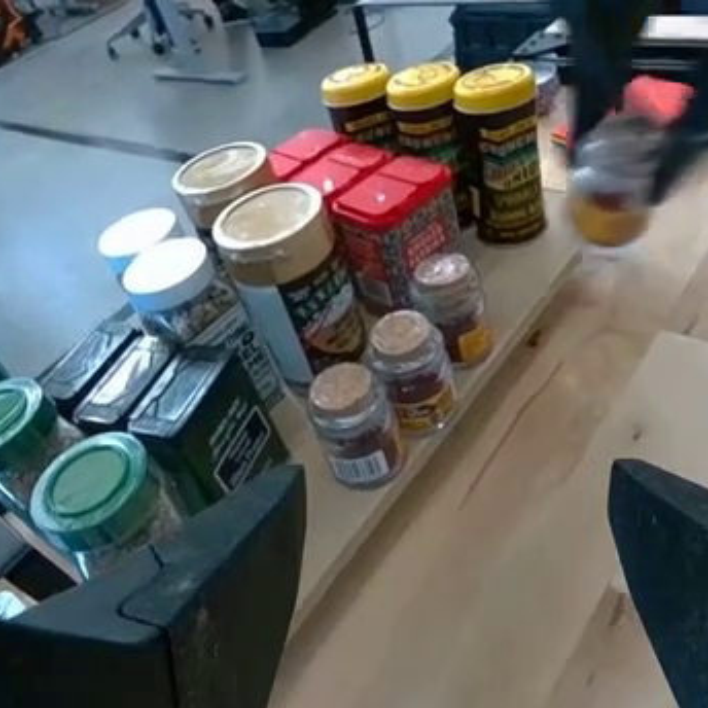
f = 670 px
how far ahead along the gripper direction is the tan-lidded jar at <272, 227> -> Roughly 23.3cm
how far ahead along the gripper direction is the wooden board at <523, 270> -> Roughly 33.7cm
